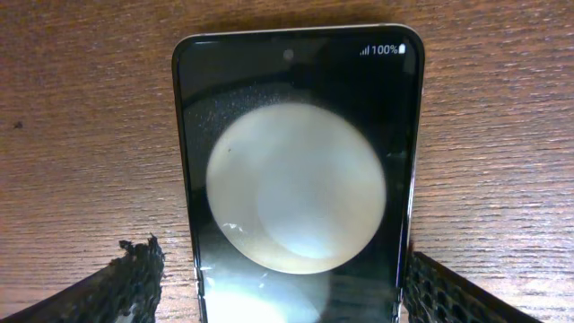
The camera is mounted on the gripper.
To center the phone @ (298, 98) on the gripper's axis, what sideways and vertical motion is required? right 0.4 cm; up 5.2 cm
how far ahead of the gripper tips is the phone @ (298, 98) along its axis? roughly 1.3 cm
